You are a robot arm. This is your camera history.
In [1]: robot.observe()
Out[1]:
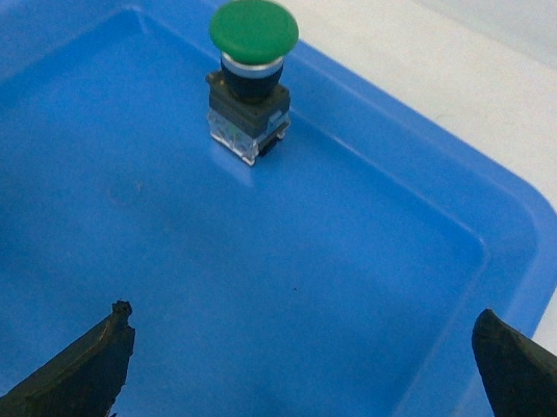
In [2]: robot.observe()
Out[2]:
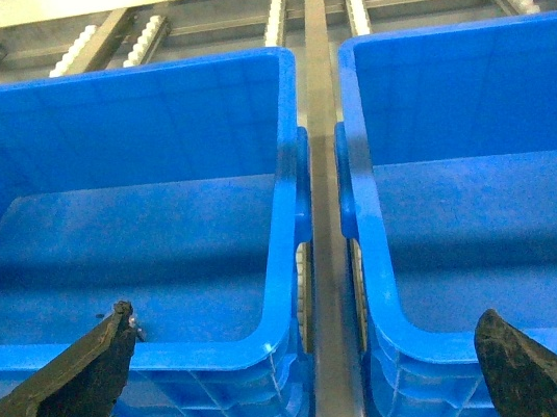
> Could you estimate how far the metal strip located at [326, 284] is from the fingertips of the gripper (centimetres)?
30.5 cm
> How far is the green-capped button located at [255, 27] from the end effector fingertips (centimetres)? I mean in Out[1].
13.0 cm
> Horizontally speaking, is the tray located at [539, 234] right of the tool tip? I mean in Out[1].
yes
